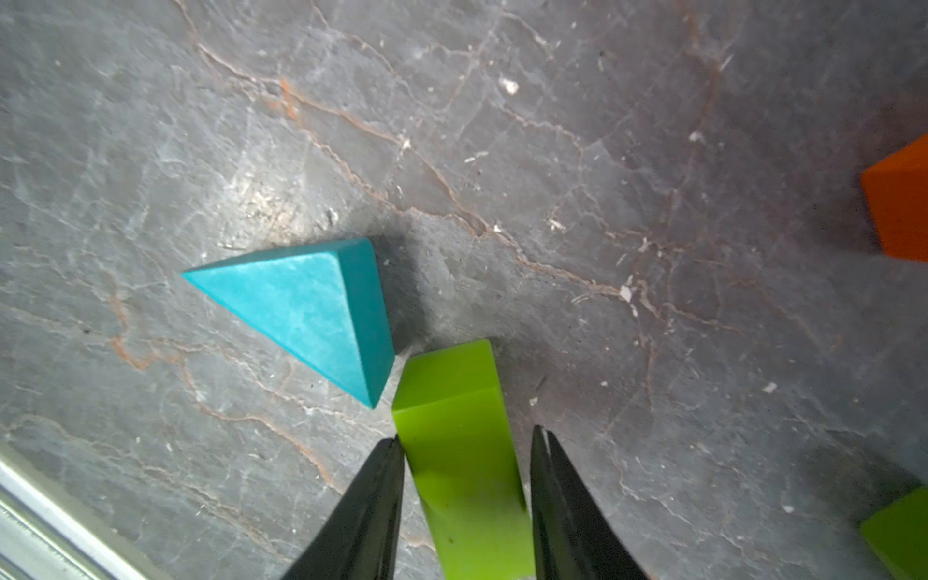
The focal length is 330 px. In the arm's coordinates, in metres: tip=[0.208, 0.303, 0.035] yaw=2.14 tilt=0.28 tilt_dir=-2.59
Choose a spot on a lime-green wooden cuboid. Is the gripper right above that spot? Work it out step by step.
Lime-green wooden cuboid: at (452, 392)
Going straight down, the gripper lands at: (474, 469)
Gap right in the image ≈ -0.007 m
Gap up in the image ≈ 0.025 m
Image right, in the arm's axes = (cos(yaw), sin(yaw)) = (cos(2.14), sin(2.14)) = (-0.539, 0.842)
Image up, in the arm's axes = (-sin(yaw), cos(yaw)) = (-0.842, -0.539)
Move = gap right · image right + gap up · image up = -0.007 · (-0.539, 0.842) + 0.025 · (-0.842, -0.539) = (-0.017, -0.019) m
Target = tip + move = (0.208, 0.303) + (-0.017, -0.019) = (0.191, 0.284) m
Length of the move = √((-0.017)² + (-0.019)²) = 0.025 m
Lined up (within 0.02 m)? 0.025 ≥ 0.02, so no
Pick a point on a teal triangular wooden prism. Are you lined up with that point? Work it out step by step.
Teal triangular wooden prism: at (311, 311)
Going straight down, the gripper lands at: (474, 469)
Gap right in the image ≈ -0.042 m
Gap up in the image ≈ 0.046 m
Image right, in the arm's axes = (cos(yaw), sin(yaw)) = (cos(2.14), sin(2.14)) = (-0.539, 0.842)
Image up, in the arm's axes = (-sin(yaw), cos(yaw)) = (-0.842, -0.539)
Move = gap right · image right + gap up · image up = -0.042 · (-0.539, 0.842) + 0.046 · (-0.842, -0.539) = (-0.016, -0.060) m
Target = tip + move = (0.208, 0.303) + (-0.016, -0.060) = (0.192, 0.243) m
Length of the move = √((-0.016)² + (-0.060)²) = 0.062 m
Lined up (within 0.02 m)? 0.062 ≥ 0.02, so no
